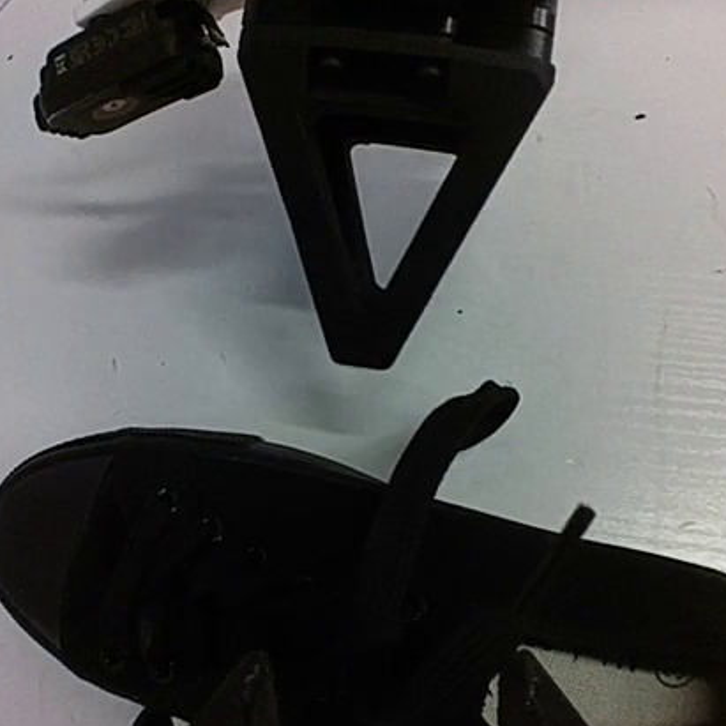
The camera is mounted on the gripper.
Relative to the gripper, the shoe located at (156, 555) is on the left.
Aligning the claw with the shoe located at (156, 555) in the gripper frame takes 64 mm left and 21 mm down.
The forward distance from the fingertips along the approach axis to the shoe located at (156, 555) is 48 mm.
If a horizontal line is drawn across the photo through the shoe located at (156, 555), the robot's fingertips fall below it.
